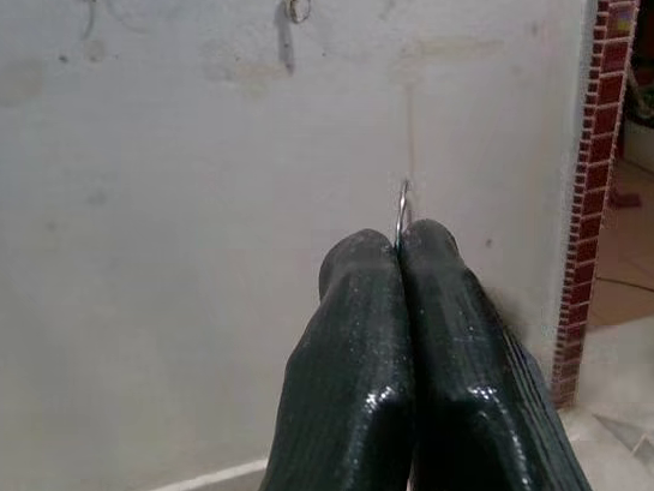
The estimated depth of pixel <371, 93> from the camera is 702 millimetres.
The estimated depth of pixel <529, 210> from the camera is 847 millimetres.
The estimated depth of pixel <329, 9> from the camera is 640 millimetres.
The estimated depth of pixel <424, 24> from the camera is 675 millimetres.
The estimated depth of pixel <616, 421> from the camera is 1015 millimetres.
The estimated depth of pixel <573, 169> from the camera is 815 millimetres.
